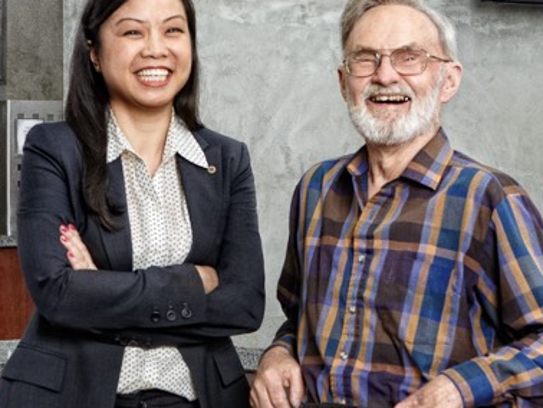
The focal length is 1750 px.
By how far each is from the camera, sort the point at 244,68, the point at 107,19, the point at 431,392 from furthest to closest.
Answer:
the point at 244,68
the point at 107,19
the point at 431,392

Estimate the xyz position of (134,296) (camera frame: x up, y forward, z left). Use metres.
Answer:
(-0.13, 2.46, 0.19)

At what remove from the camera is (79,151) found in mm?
2566

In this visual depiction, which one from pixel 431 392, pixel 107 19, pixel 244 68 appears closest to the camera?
pixel 431 392

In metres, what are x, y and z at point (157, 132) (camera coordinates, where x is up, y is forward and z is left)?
(0.11, 2.64, 0.17)

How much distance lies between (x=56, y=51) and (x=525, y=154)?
4961 millimetres

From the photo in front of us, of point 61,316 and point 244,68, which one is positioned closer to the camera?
point 61,316

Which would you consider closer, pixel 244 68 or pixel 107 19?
pixel 107 19

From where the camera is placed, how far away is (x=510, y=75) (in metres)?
5.46

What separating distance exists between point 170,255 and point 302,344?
0.31 meters

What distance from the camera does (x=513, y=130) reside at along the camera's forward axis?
5.46 meters

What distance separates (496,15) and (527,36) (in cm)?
14

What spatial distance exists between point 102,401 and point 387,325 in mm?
466

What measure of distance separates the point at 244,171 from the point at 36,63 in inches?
292

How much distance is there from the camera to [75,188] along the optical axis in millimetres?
2552

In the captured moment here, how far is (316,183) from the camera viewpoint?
245 cm

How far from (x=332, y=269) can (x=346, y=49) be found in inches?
11.8

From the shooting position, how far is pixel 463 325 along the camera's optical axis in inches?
89.0

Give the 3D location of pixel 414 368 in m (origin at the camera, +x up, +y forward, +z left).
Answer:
(-0.21, 2.24, -0.18)

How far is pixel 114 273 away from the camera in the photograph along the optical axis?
8.12 ft

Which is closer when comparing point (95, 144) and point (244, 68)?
point (95, 144)

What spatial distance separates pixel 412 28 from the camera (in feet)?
7.59

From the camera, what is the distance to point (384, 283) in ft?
7.44
